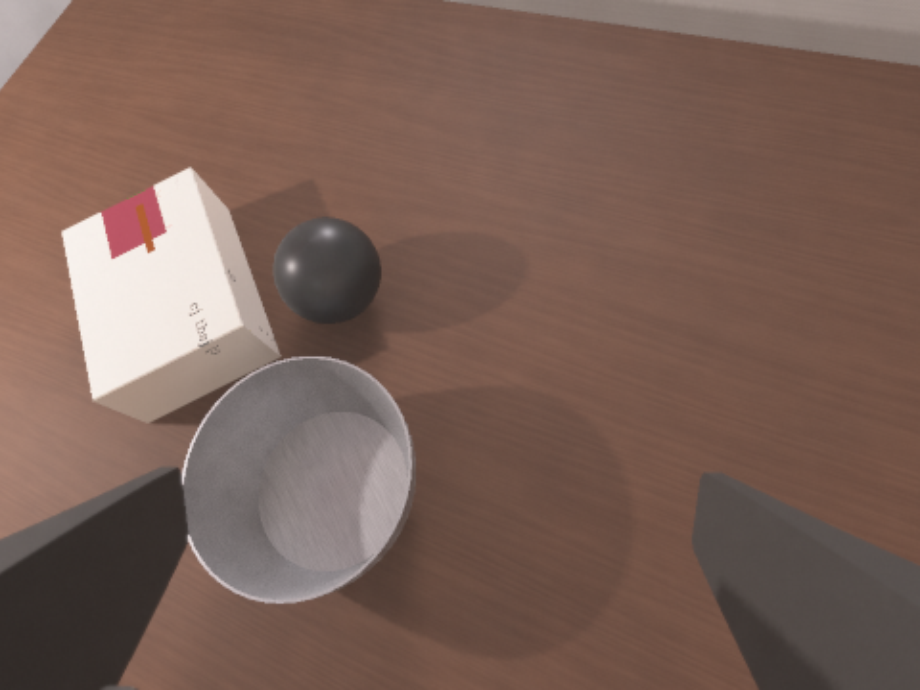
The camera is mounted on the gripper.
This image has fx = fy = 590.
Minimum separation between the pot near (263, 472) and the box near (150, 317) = 0.04 m
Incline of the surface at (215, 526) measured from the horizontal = 77 deg
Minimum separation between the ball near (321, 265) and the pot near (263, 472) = 0.04 m
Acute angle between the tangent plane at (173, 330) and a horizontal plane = 0 deg
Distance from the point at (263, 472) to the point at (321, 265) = 0.13 m
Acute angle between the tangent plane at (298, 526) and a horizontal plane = 0 deg
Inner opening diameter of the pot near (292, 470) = 0.12 m
